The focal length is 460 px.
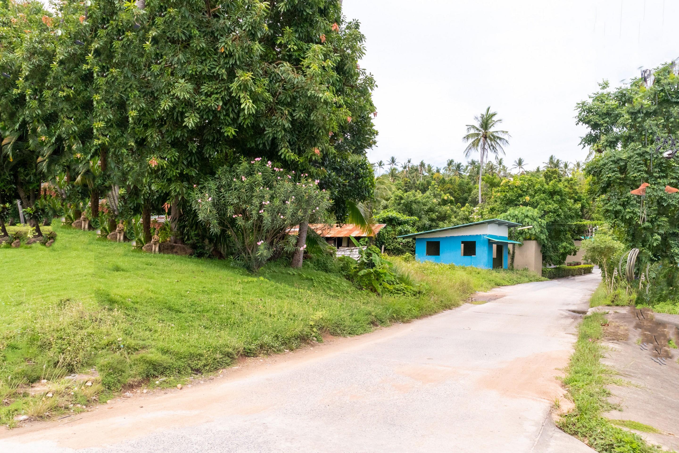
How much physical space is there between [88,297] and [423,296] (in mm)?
9077

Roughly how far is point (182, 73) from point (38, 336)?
6530mm

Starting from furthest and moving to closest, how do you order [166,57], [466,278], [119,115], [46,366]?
1. [466,278]
2. [119,115]
3. [166,57]
4. [46,366]

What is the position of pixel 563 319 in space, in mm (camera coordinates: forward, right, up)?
(12508, 6086, -2535)

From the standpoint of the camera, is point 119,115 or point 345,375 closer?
point 345,375

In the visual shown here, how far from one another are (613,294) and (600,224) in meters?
19.1

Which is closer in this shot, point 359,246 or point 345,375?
point 345,375

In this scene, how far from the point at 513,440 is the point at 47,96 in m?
15.6

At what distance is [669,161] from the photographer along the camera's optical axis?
14766mm

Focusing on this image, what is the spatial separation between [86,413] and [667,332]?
11.6 metres

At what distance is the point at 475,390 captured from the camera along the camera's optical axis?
575cm

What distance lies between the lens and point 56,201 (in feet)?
64.0

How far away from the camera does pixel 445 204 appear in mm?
41125

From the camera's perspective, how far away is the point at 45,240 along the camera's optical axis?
12.9 m

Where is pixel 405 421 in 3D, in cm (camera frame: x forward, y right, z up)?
(460, 66, -195)

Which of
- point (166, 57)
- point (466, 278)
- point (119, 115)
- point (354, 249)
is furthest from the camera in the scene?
point (354, 249)

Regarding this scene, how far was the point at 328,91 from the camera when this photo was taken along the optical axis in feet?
34.6

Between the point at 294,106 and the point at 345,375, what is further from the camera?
the point at 294,106

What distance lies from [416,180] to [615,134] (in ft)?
131

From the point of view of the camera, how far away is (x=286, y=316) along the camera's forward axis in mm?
8680

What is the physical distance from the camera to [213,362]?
645cm

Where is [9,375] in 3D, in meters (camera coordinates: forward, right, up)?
(5.07, -3.64, -1.64)

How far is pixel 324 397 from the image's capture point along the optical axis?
534 centimetres
